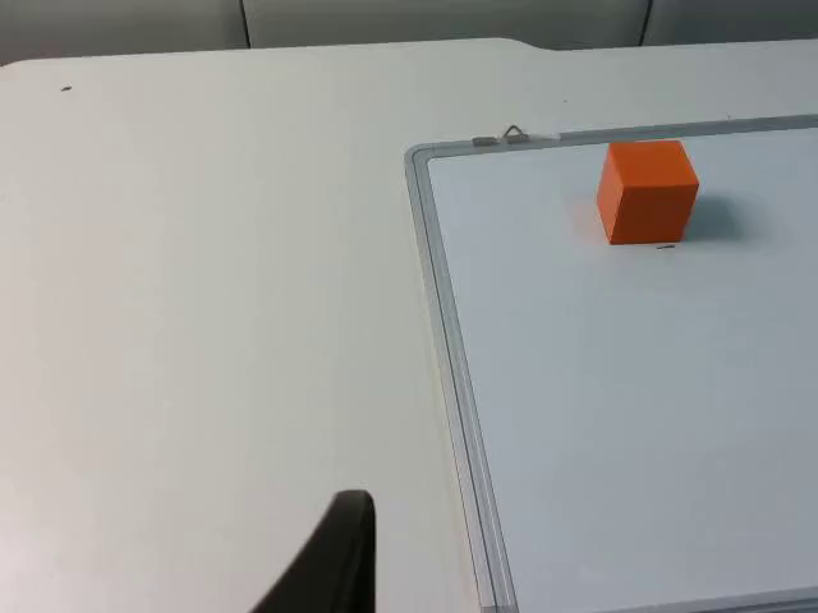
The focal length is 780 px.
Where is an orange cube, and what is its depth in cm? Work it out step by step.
Pixel: (648, 185)
Opposite edges: (648, 142), (648, 242)
Size in pixels = 242 - 142 = 100 px
Actual size: about 6.7 cm
Distance from the camera = focal length * actual size / size in pixels = 780 * 6.7 / 100 = 52.3 cm
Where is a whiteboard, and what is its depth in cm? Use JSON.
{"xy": [643, 376], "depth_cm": 47.4}
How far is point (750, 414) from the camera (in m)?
0.46
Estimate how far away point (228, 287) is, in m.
0.53
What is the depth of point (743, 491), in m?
0.42
